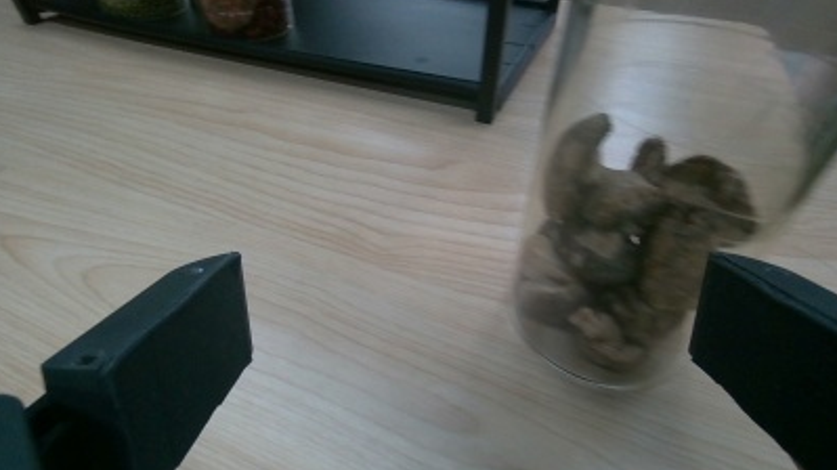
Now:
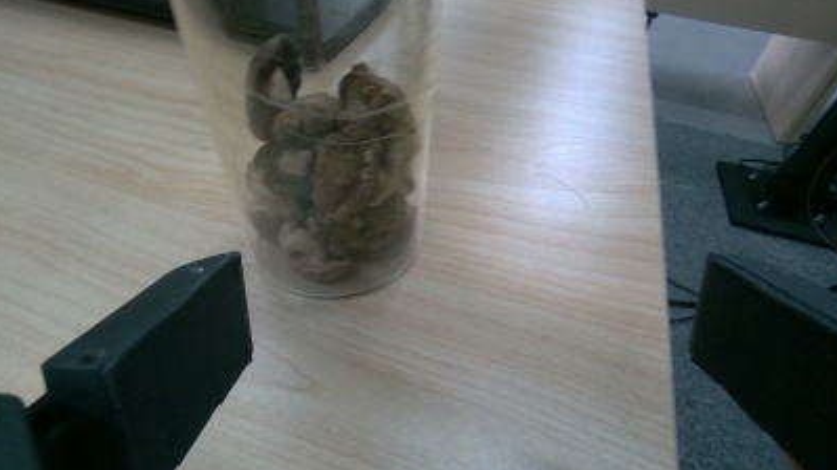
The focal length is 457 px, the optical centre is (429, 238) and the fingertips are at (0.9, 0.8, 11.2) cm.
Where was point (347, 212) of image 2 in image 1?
[691, 306]
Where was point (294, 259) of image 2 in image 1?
[596, 344]
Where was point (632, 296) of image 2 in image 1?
out of view
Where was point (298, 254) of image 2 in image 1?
[599, 340]
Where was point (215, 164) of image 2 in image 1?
[436, 228]
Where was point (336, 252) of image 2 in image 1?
[646, 343]
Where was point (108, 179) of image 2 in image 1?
[335, 244]
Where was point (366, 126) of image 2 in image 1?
[722, 217]
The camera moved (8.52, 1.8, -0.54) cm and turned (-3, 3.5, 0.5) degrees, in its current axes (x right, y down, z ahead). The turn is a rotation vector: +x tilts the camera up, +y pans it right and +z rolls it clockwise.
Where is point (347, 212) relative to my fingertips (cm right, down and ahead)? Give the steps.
Match in image 1: (691, 306)
Lens distortion: small
Corrected for the turn = (691, 306) rotated by (3, -3.5, -0.5) degrees = (654, 278)
Shift in x = 654 - 347 = 307 px
Pixels from centre = 654 - 429 = 225 px
Depth = (focal length * move right - pixels from centre * move ahead) / shift = (457 * 8.52 - 225 * (-0.54)) / 307 = (3893.64 - (-121.5)) / 307 = 4015.14 / 307 = 13.1 cm
Right of the camera = (x - centre x) * depth / focal length = (347 - 429) * 13.1 / 457 = -2.4 cm
Down from the camera = (y - centre y) * depth / focal length = (212 - 238) * 13.1 / 457 = -0.7 cm
From the fingertips = (right, down, depth) - fingertips = (-2.4, -0.7, 13.1) - (0.9, 0.8, 11.2) = (-3.3, -1.5, 1.9) cm
Between the fingers? no
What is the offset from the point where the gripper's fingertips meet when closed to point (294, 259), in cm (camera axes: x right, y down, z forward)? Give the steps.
Match in image 1: (596, 344)
Lens distortion: small
Corrected for the turn = (596, 344) rotated by (3, -3.5, -0.5) degrees = (564, 316)
Shift in x = 564 - 294 = 270 px
Pixels from centre = 564 - 429 = 135 px
Depth = (focal length * move right - pixels from centre * move ahead) / shift = (457 * 8.52 - 135 * (-0.54)) / 270 = (3893.64 - (-72.9)) / 270 = 3966.54 / 270 = 14.7 cm
Right of the camera = (x - centre x) * depth / focal length = (294 - 429) * 14.7 / 457 = -4.3 cm
Down from the camera = (y - centre y) * depth / focal length = (259 - 238) * 14.7 / 457 = 0.7 cm
From the fingertips = (right, down, depth) - fingertips = (-4.3, 0.7, 14.7) - (0.9, 0.8, 11.2) = (-5.2, -0.1, 3.5) cm
Between the fingers? no
